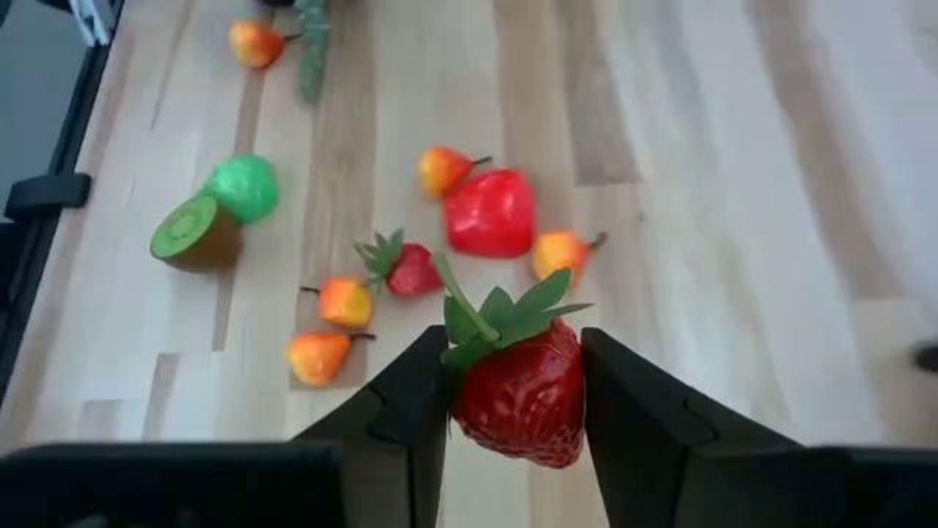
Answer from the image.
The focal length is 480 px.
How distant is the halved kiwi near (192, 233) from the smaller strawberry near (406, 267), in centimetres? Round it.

13

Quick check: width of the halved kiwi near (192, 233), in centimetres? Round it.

5

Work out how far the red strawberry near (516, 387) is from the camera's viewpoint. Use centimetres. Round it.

9

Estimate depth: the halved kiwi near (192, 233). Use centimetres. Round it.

28

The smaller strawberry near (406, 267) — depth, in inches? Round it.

10

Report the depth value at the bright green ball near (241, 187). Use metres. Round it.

0.30

